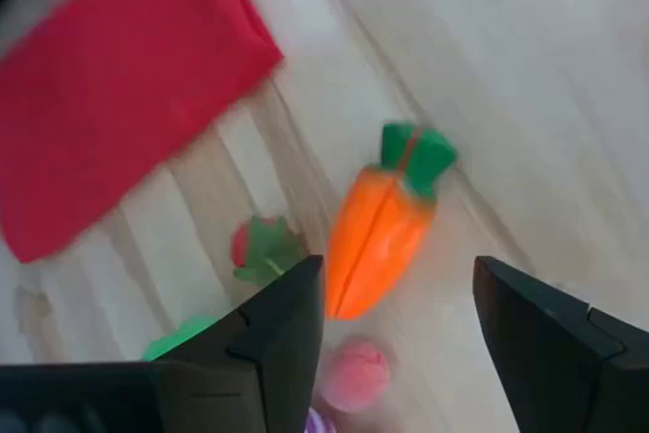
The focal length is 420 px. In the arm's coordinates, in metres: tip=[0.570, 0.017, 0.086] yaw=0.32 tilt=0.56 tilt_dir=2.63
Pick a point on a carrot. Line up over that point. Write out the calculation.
Carrot: pixel (376, 240)
Where the gripper would land: (467, 253)
Gap right in the image ≈ -0.027 m
Gap up in the image ≈ 0.007 m
Image right, in the arm's axes = (cos(yaw), sin(yaw)) = (cos(0.32), sin(0.32)) = (0.949, 0.315)
Image up, in the arm's axes = (-sin(yaw), cos(yaw)) = (-0.315, 0.949)
Move = gap right × image right + gap up × image up = -0.027 × (0.949, 0.315) + 0.007 × (-0.315, 0.949) = (-0.028, -0.002) m
Goal = tip + move = (0.570, 0.017) + (-0.028, -0.002) = (0.542, 0.015) m
Length of the move = √((-0.028)² + (-0.002)²) = 0.028 m
Lined up before the move (within 0.02 m)? 0.028 ≥ 0.02, so no
